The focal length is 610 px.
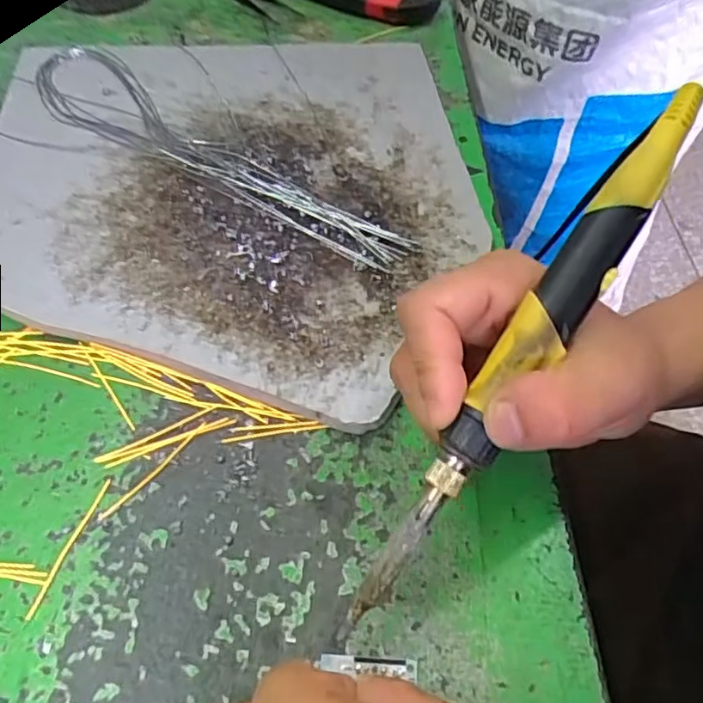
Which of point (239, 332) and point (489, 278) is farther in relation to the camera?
point (239, 332)

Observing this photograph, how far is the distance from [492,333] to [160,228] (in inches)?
7.02

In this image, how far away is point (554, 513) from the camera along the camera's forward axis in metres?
0.237

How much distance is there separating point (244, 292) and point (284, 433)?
7.0 centimetres

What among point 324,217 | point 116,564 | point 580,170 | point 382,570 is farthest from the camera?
point 580,170

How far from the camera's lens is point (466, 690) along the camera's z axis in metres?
0.200

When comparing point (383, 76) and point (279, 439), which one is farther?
point (383, 76)

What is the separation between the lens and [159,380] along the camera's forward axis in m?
0.262

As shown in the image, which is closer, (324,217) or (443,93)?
(324,217)

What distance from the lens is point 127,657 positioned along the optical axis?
0.201m

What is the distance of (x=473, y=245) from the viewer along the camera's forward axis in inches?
11.93

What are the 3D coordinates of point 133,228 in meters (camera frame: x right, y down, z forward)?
(-0.107, -0.061, 0.301)

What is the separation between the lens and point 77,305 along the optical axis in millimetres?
271

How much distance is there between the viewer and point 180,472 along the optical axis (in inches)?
9.44

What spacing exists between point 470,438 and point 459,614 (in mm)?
69

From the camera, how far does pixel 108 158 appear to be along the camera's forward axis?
1.085ft

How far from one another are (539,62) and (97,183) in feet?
1.378

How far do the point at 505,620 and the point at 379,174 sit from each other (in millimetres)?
227

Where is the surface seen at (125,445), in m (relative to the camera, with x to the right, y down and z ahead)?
(-0.090, 0.038, 0.244)

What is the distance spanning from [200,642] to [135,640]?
0.022 m

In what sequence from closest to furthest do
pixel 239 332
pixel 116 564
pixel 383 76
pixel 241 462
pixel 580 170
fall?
1. pixel 116 564
2. pixel 241 462
3. pixel 239 332
4. pixel 383 76
5. pixel 580 170

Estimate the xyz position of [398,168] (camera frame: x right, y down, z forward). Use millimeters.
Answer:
(26, -101, 336)

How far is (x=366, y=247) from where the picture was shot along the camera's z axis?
0.296 m
